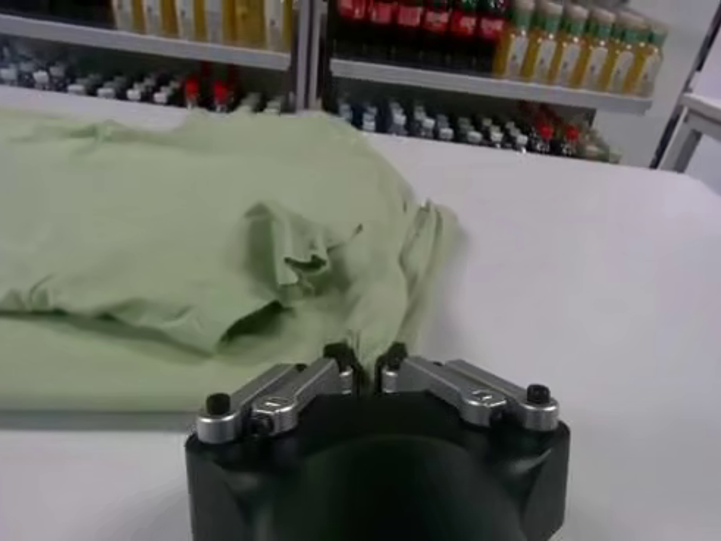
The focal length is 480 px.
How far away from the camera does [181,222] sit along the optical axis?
317mm

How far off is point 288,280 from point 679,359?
0.681ft

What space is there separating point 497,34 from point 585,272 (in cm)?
111.7

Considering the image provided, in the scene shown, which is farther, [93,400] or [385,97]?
[385,97]

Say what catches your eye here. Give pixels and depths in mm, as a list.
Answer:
- shirt (125, 221): 314 mm

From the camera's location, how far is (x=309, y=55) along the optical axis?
113.0 cm

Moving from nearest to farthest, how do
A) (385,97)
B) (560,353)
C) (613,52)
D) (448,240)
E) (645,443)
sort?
(645,443) → (560,353) → (448,240) → (613,52) → (385,97)

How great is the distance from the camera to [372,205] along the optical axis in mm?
349

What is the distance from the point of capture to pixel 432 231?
0.315 meters

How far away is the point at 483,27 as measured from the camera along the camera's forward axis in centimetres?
120.3

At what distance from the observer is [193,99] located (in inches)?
50.71

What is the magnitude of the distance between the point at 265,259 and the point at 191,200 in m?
0.090

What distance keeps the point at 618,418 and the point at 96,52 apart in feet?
5.489

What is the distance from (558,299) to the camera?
270 millimetres

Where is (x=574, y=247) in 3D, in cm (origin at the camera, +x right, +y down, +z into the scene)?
(14.9, -1.6, 32.7)

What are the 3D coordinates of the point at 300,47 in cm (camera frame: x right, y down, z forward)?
(-14.0, -51.8, 112.6)

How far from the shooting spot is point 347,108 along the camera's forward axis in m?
1.427

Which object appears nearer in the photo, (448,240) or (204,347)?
(204,347)
